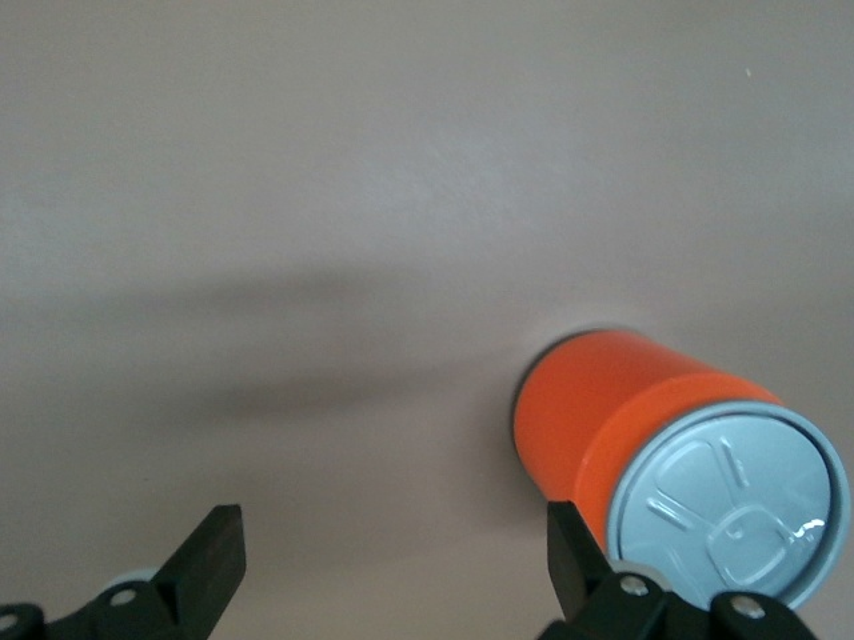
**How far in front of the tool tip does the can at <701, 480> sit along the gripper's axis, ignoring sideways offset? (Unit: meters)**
~0.152 meters.

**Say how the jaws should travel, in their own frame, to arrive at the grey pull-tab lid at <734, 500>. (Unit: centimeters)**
20.7 centimeters to the right, 7.3 centimeters down and 15.4 centimeters forward.

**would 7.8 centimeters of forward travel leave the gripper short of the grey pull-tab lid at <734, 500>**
Yes.

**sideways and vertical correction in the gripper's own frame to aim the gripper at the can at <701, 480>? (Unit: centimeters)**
18.3 centimeters to the right and 5.9 centimeters down.

